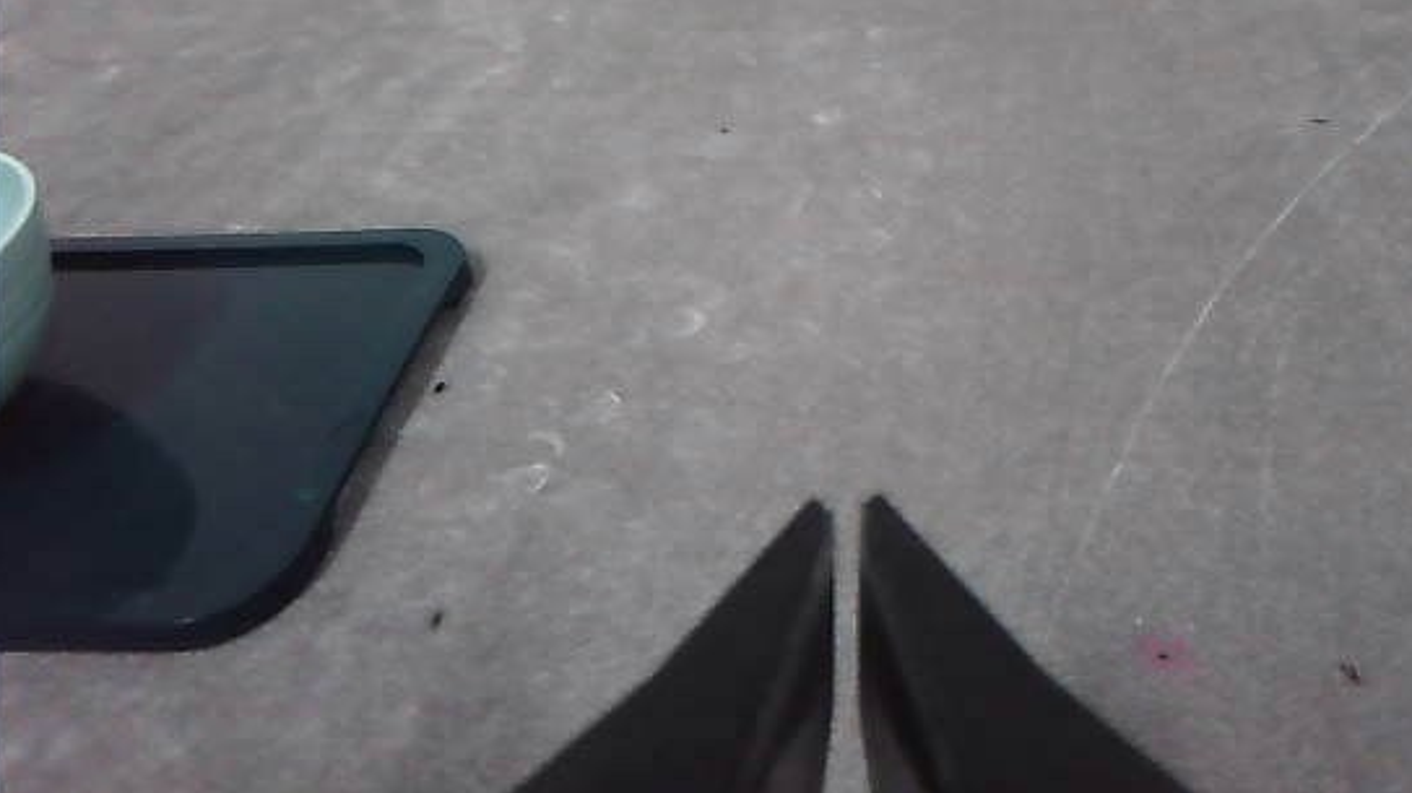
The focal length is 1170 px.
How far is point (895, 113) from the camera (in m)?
0.46
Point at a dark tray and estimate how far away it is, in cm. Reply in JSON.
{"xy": [180, 435], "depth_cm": 31.3}
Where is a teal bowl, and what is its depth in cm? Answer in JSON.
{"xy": [19, 245], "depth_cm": 29.5}
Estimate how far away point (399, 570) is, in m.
0.27
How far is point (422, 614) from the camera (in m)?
0.26
